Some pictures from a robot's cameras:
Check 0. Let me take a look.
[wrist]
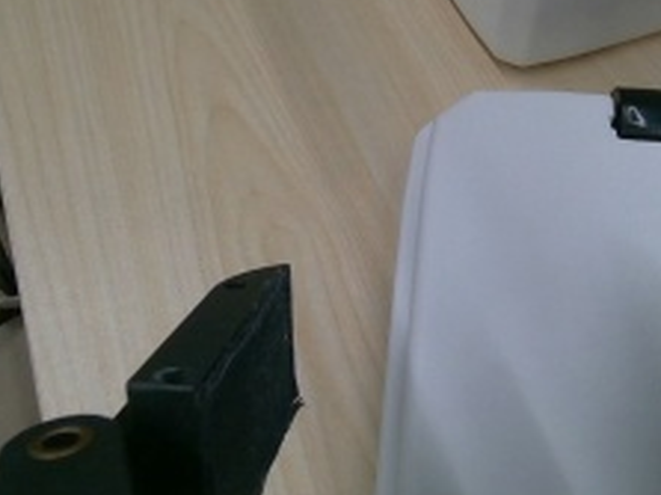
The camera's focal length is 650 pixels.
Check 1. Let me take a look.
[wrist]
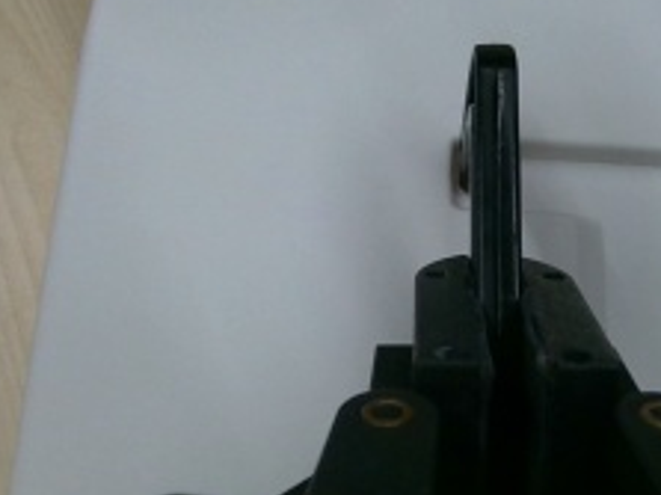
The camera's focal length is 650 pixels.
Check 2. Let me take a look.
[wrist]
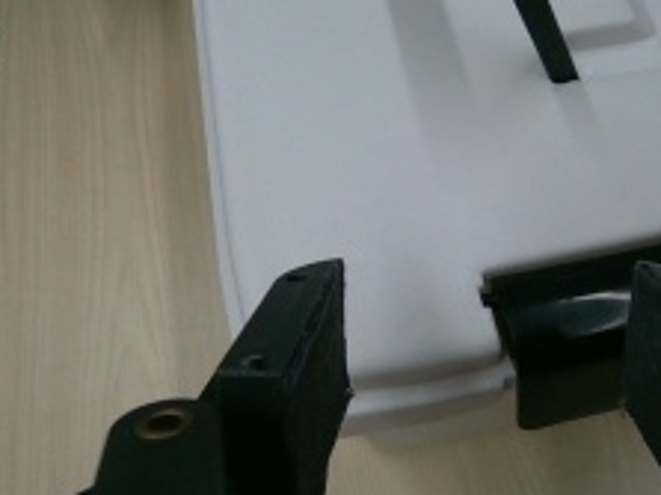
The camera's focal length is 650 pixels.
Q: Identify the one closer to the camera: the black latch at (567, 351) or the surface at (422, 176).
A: Pretty sure it's the black latch at (567, 351).
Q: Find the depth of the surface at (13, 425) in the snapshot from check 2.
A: The depth is 291 mm.
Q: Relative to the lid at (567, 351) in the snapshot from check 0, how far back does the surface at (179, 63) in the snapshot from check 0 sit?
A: Around 93 mm deeper.
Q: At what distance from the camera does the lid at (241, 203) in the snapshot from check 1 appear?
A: Approximately 124 mm.
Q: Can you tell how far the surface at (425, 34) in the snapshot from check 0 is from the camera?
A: I'd estimate 233 mm.
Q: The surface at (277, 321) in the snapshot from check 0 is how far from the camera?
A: Approximately 96 mm.
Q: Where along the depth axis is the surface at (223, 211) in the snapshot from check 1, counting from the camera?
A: 124 mm, roughly.
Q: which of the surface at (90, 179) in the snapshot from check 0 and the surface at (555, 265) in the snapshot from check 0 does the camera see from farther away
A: The farther one is the surface at (90, 179) in the snapshot from check 0.
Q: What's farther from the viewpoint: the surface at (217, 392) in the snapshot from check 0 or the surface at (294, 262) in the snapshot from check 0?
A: The more distant is the surface at (294, 262) in the snapshot from check 0.
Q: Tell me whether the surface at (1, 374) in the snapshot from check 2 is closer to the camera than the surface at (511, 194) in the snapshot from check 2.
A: No
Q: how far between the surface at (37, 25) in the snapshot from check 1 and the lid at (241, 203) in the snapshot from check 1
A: About 134 mm apart.
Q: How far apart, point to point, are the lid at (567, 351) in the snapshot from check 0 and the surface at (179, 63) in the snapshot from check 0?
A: About 166 mm apart.
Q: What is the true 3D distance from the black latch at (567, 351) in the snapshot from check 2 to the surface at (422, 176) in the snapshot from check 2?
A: They're about 50 mm apart.
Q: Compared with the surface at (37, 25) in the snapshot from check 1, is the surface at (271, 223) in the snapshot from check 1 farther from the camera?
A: No
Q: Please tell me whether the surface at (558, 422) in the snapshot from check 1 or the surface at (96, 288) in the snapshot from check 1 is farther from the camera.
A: The surface at (96, 288) in the snapshot from check 1 is the farther one.
